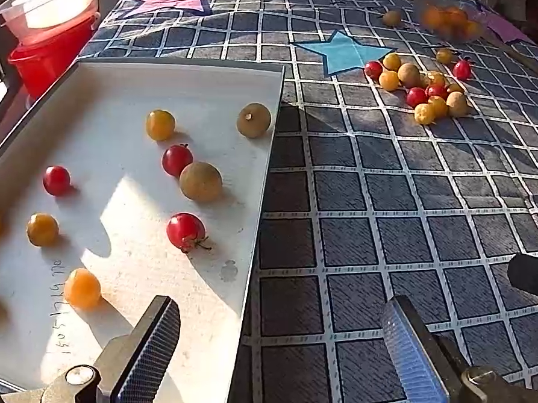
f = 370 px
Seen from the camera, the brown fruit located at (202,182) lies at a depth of 228 millimetres.
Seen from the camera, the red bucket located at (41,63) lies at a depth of 957 millimetres.
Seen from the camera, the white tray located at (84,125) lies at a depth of 293 millimetres.
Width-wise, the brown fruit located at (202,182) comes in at 27 millimetres.
